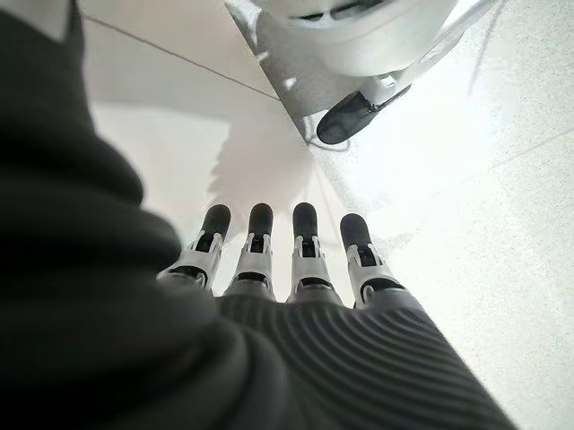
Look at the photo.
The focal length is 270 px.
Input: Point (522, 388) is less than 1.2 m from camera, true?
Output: Yep.
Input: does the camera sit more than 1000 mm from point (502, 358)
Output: Nope.
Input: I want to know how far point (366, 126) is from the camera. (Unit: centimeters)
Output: Approx. 51.0 cm.
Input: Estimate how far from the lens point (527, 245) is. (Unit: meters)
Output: Approx. 0.477 m.
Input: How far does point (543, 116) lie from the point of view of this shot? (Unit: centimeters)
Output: Approx. 42.2 cm.
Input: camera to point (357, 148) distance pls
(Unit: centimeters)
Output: Approx. 52.4 cm.
